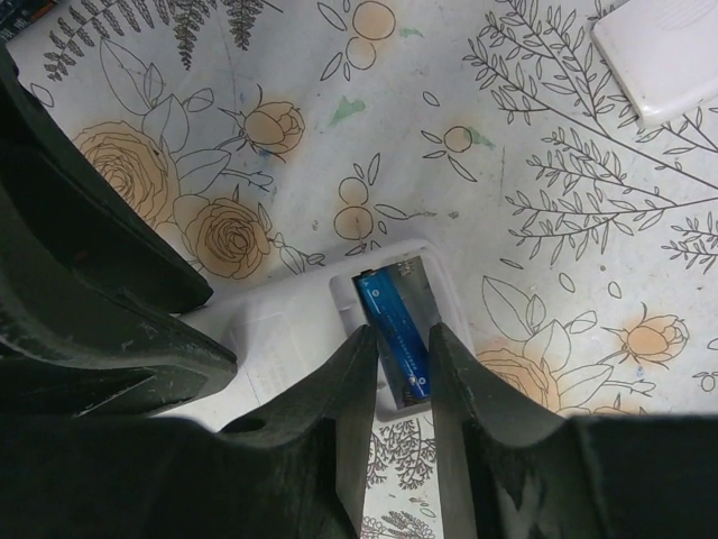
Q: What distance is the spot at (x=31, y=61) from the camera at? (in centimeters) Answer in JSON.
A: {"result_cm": 16.5}
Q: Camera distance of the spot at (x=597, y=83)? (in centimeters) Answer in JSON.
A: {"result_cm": 13.8}
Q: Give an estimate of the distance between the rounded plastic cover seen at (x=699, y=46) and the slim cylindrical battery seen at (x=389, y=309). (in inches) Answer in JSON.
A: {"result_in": 4.6}
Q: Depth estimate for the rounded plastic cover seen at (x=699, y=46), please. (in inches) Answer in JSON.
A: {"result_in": 5.0}
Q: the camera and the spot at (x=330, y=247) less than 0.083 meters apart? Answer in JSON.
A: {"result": false}
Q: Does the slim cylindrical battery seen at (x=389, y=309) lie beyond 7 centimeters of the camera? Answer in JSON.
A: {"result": true}
